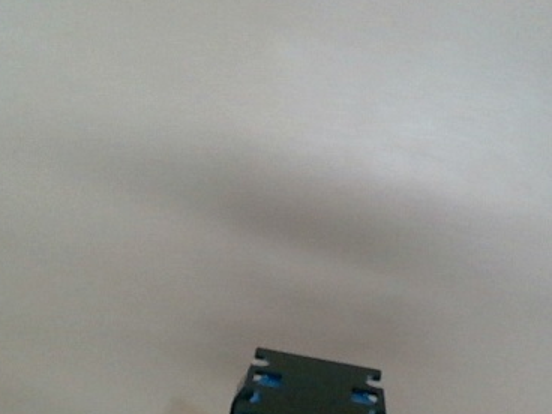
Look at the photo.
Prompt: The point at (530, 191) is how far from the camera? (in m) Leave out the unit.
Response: 0.337

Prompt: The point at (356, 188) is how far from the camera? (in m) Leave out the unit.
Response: 0.356

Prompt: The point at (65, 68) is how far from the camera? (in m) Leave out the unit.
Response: 0.385

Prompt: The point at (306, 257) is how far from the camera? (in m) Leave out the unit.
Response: 0.366

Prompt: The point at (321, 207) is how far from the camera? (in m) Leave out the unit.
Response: 0.361

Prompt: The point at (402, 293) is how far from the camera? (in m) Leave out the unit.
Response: 0.356

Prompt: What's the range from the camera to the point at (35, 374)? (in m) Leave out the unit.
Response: 0.408

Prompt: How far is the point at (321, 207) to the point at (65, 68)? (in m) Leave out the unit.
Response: 0.181

